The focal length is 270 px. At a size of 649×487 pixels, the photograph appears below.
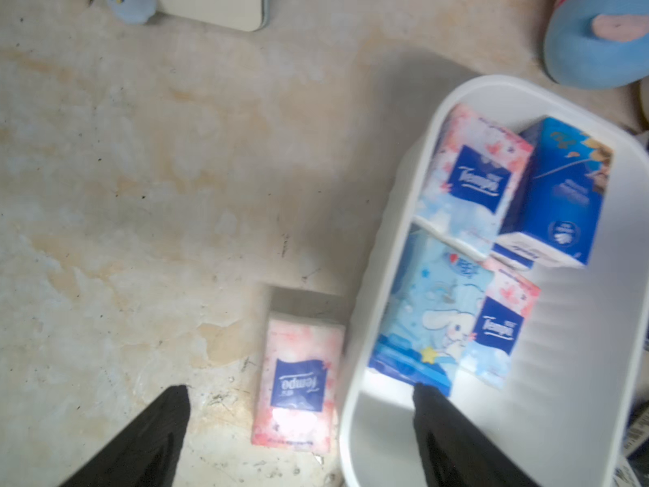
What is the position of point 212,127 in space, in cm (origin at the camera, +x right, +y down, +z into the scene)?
(-8.3, -8.0, 19.6)

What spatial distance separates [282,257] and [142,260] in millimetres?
97

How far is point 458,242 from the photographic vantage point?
15.9cm

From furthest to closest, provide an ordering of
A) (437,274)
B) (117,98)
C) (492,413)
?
(492,413), (117,98), (437,274)

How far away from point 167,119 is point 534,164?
0.24 metres

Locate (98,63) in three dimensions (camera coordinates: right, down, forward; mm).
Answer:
(-161, -120, 184)

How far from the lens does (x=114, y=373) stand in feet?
0.57

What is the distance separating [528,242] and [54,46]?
0.34m

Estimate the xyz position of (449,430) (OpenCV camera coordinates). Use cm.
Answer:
(3.4, 4.8, 7.6)

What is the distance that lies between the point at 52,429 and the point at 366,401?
0.21 metres

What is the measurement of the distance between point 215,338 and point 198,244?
6.4 centimetres

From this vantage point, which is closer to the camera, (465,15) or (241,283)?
(241,283)

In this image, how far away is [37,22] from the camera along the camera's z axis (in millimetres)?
177

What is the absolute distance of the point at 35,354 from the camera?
166 mm

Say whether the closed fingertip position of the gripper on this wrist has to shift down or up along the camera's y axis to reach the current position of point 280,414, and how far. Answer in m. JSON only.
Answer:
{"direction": "down", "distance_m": 0.048}

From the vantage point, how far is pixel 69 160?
0.18 metres

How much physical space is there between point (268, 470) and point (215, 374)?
75 mm

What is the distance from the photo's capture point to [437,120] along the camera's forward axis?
15.7 centimetres

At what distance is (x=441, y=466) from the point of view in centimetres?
7.9

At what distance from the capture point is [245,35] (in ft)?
0.67

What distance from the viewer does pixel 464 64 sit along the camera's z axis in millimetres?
239

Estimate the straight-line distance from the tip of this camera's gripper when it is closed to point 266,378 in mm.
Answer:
84

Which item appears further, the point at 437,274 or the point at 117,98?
the point at 117,98

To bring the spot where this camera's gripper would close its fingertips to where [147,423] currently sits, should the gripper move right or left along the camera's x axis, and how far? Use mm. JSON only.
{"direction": "left", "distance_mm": 43}

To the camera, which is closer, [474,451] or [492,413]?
[474,451]

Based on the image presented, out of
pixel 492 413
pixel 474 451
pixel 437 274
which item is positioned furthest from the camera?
pixel 492 413

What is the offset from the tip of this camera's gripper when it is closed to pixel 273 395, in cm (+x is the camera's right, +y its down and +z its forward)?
(-2.6, 3.7, 7.2)
